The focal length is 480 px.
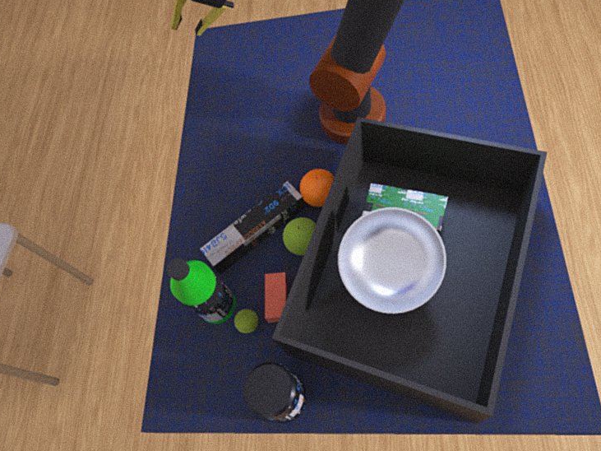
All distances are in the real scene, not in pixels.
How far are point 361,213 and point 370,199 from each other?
7.8 centimetres

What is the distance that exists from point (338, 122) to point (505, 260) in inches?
15.47

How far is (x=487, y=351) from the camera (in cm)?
73.9

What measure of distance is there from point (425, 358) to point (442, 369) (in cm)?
3.0

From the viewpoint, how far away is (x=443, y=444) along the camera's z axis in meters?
1.426

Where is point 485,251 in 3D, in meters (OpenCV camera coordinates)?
(0.308, 0.043, 0.808)

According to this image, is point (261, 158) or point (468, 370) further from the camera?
point (261, 158)

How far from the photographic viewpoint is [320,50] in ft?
3.523

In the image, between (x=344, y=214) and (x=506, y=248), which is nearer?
(x=506, y=248)

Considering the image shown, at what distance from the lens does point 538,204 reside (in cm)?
83.2

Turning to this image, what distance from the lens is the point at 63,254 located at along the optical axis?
1.947 meters

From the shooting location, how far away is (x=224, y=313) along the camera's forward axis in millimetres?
811

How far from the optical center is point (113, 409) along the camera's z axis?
163.4 cm

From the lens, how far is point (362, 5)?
66.7 centimetres

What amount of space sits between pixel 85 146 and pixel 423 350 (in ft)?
6.348

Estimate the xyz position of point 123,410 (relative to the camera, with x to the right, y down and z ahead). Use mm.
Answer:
(-602, 629, 1627)

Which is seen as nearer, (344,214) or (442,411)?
(442,411)
